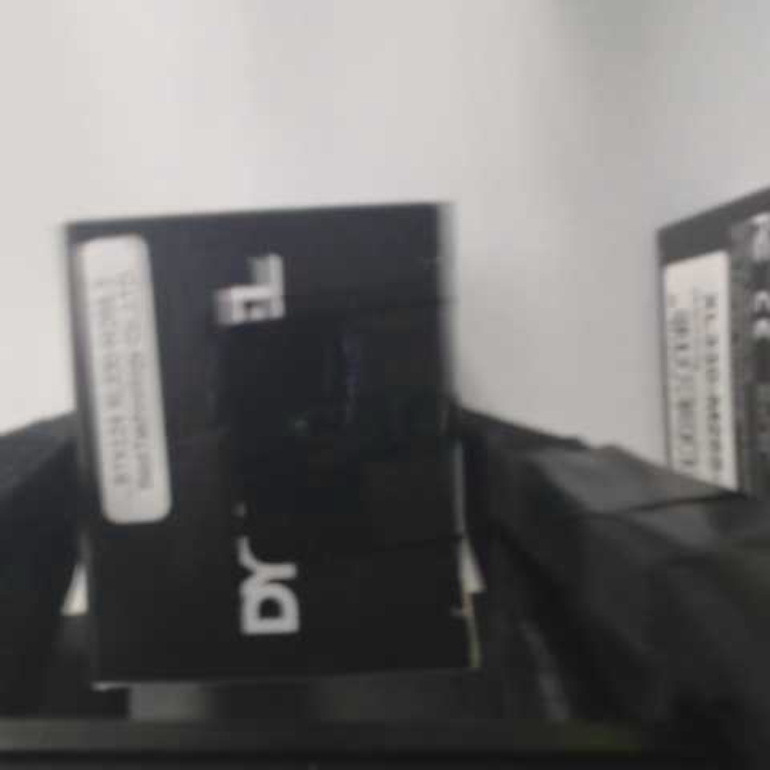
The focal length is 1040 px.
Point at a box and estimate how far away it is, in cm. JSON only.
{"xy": [268, 441], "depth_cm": 12.9}
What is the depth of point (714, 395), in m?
0.160
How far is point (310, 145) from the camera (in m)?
0.181
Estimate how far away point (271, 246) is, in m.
0.128
